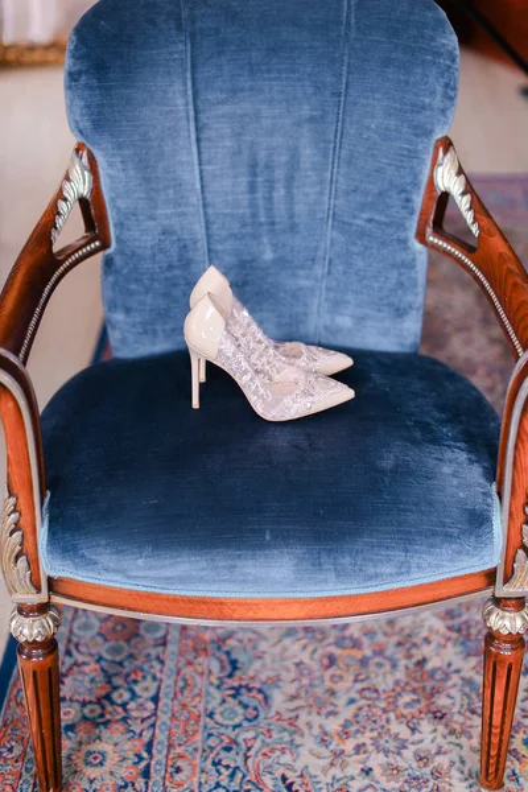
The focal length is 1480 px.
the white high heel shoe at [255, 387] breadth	0.09 metres
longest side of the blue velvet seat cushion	0.51 metres
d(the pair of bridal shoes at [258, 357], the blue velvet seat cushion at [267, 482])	0.25 metres
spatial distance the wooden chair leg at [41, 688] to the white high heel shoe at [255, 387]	0.44 metres
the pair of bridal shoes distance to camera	1.90 metres
